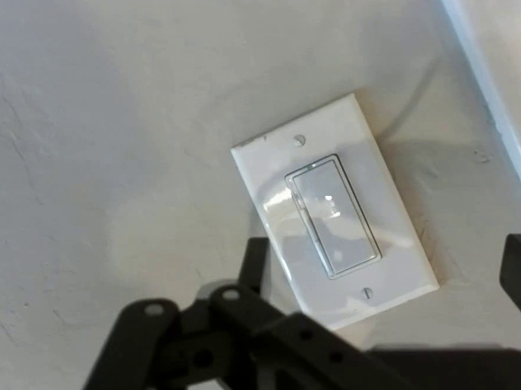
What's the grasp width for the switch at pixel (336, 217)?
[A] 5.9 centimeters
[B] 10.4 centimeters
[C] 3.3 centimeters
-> C
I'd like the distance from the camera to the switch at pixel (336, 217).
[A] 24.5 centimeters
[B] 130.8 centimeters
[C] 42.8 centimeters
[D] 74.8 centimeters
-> A
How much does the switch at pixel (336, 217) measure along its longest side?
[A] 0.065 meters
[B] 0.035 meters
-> A
